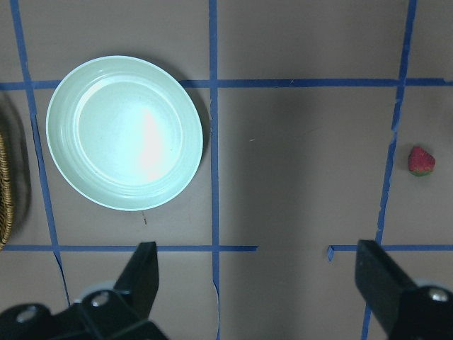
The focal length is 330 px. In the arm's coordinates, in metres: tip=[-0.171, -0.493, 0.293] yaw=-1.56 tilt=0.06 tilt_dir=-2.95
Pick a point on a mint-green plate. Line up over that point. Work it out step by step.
Mint-green plate: pixel (123, 127)
Spot straight below the gripper: (243, 139)
Error right in the image ≈ -0.156 m
Error up in the image ≈ 0.020 m
Image right, in the arm's axes = (cos(yaw), sin(yaw)) = (cos(-1.56), sin(-1.56)) = (0.011, -1.000)
Image up, in the arm's axes = (-sin(yaw), cos(yaw)) = (1.000, 0.011)
Move = error right × image right + error up × image up = -0.156 × (0.011, -1.000) + 0.020 × (1.000, 0.011) = (0.018, 0.156) m
New position = tip + move = (-0.171, -0.493) + (0.018, 0.156) = (-0.153, -0.337) m
Distance to move = √(0.018² + 0.156²) = 0.157 m
Lined up before moving (within 0.02 m)? 0.157 ≥ 0.02, so no
